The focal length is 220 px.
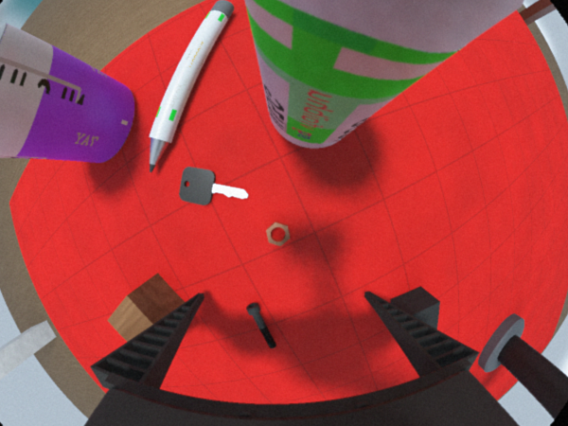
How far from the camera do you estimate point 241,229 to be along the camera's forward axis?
133mm

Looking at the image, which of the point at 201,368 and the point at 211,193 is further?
the point at 201,368

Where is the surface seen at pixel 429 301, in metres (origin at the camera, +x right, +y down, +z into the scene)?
(0.101, 0.061, 0.117)

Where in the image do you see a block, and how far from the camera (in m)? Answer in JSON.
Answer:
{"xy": [419, 305], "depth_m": 0.118}

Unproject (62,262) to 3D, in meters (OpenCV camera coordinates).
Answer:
(-0.233, 0.053, 0.137)

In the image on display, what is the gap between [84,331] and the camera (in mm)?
148

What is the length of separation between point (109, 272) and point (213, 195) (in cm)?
12.2

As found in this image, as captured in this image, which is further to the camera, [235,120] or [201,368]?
[201,368]

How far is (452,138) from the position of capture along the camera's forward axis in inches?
4.92

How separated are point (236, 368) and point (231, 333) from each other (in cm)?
4.2

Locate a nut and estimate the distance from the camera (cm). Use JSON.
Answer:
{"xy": [277, 239], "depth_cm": 13.1}

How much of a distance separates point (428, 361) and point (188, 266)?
5.88 inches

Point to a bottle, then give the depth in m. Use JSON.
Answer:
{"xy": [359, 46], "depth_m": 0.027}

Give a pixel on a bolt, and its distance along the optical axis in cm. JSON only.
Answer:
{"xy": [261, 323], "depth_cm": 13.4}

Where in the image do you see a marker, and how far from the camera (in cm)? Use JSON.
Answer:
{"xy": [186, 79], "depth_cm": 10.7}

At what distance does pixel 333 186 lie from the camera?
0.425 feet

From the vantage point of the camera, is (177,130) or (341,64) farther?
(177,130)

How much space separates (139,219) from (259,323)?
0.113 meters

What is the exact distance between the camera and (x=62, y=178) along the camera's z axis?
0.414ft

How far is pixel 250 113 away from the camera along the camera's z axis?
124mm

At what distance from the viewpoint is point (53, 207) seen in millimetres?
130

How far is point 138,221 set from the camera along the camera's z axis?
13.2cm

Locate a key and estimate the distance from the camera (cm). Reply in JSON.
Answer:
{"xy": [204, 186], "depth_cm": 12.6}
